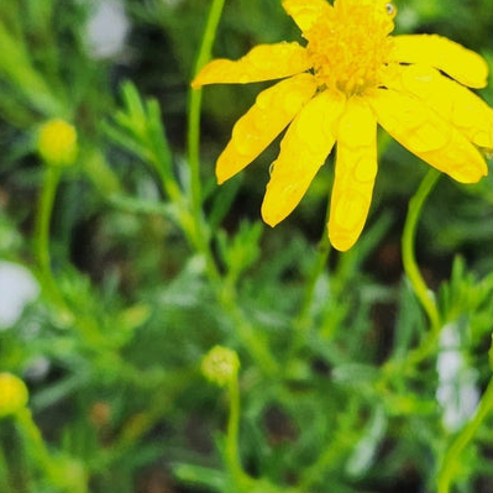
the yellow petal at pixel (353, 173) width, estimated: 0.4 centimetres
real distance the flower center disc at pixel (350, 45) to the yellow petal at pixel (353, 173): 1.7 centimetres
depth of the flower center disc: 14.6 centimetres
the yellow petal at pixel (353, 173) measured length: 1.5 centimetres
